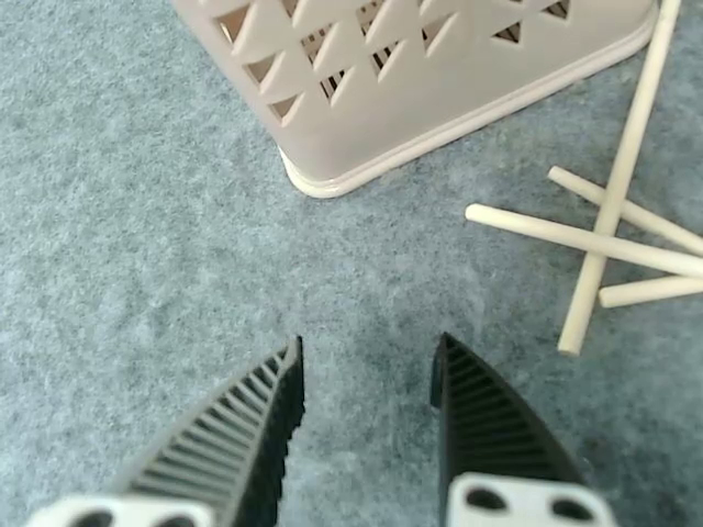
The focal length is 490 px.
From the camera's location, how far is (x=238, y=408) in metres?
0.10

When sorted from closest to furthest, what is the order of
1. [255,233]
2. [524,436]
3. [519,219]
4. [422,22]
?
[524,436] → [422,22] → [519,219] → [255,233]

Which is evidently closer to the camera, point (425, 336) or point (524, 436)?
point (524, 436)

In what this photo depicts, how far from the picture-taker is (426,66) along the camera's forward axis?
0.455 ft

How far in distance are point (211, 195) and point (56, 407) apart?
0.316ft

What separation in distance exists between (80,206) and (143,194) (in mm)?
31

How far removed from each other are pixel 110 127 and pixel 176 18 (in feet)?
0.20

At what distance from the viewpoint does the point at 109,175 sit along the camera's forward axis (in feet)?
0.70

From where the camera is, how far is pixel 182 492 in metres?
0.08

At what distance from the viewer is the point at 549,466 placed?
0.08 m

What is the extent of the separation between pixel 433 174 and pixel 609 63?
6.7cm

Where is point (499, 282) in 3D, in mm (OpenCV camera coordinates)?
(45, 5, 152)

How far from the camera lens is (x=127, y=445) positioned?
0.556ft

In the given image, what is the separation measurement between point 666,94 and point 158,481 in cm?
17.7

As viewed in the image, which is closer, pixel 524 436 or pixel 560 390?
pixel 524 436

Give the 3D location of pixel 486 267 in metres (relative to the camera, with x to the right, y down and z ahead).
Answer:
(0.042, 0.000, 0.155)

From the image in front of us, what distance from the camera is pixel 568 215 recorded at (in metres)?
0.15

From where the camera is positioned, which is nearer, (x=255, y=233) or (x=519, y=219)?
(x=519, y=219)

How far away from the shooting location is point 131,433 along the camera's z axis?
17.1cm

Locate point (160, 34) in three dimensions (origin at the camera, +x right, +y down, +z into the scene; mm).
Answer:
(-89, -108, 233)

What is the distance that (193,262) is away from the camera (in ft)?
0.61

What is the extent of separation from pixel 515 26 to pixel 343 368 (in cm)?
11.3

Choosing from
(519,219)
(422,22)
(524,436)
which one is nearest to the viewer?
(524,436)
